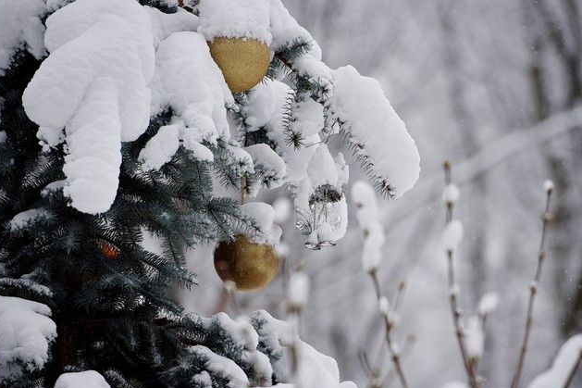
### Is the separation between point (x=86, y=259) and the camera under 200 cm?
Yes.

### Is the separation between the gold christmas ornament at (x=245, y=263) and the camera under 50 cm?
No.

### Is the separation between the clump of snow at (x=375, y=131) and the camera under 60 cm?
No.

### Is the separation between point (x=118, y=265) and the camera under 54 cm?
No.

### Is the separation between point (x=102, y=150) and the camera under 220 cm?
Yes.

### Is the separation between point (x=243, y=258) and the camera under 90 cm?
No.

